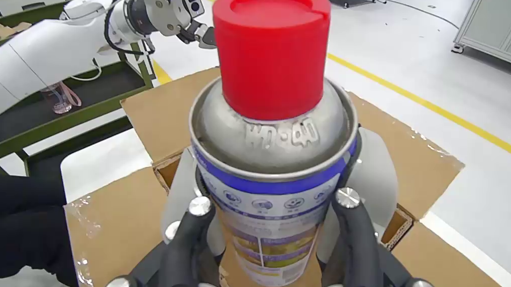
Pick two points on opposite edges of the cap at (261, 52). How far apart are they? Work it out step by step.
Actual span ≈ 3.0 cm
Endpoints: (218, 57), (326, 47)
Span in pixels = √((326 - 218)² + (57 - 47)²) = 108 px
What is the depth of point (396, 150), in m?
0.357
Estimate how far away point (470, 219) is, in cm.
111.5
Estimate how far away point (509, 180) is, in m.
1.268
